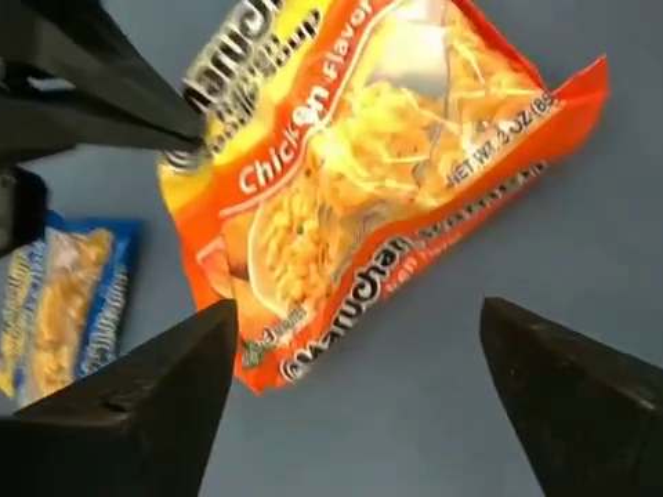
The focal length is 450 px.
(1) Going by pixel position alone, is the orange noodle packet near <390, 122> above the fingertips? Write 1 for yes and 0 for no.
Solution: 1.
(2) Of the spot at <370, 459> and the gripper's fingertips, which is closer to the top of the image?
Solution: The gripper's fingertips are nearer the top of the image than the spot at <370, 459>.
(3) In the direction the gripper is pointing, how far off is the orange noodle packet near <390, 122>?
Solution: 3.4 cm along the approach axis.
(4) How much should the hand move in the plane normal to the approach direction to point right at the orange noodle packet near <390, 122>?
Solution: Go 0.7 cm right and 4.4 cm up.
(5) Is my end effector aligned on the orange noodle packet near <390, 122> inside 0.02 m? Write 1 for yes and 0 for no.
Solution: 0
